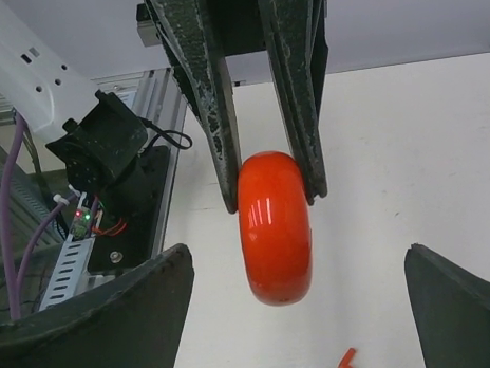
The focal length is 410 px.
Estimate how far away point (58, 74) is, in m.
0.381
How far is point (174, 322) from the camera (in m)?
0.130
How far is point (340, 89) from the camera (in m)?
0.625
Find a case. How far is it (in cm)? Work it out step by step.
Location: (276, 226)
Edge pixels: (265, 151), (284, 304)
Apparent span = sqrt((284 - 265)^2 + (304 - 151)^2) = 154 px
Actual span ≈ 4.6 cm
Depth = focal length * actual span / apparent span = 410 * 4.6 / 154 = 12.2 cm
